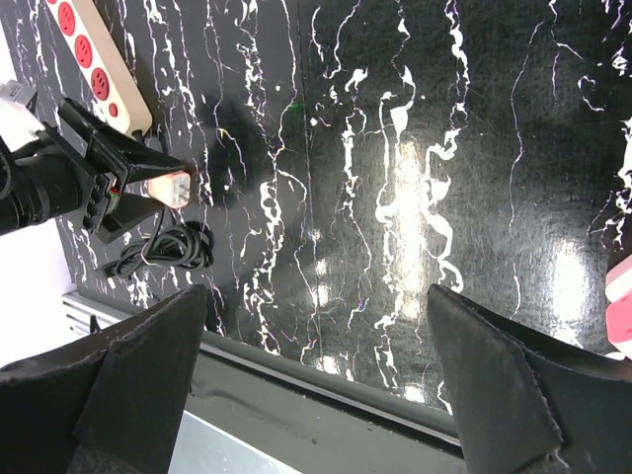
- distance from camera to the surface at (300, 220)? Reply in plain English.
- 37.7 cm from the camera.
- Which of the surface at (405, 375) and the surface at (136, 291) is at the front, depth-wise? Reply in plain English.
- The surface at (405, 375) is in front.
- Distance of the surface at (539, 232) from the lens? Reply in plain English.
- The surface at (539, 232) sits about 26.1 cm away.
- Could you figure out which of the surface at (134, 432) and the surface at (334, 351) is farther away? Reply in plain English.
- My answer is the surface at (334, 351).
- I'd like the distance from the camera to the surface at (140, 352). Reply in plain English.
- Approximately 9.4 cm.
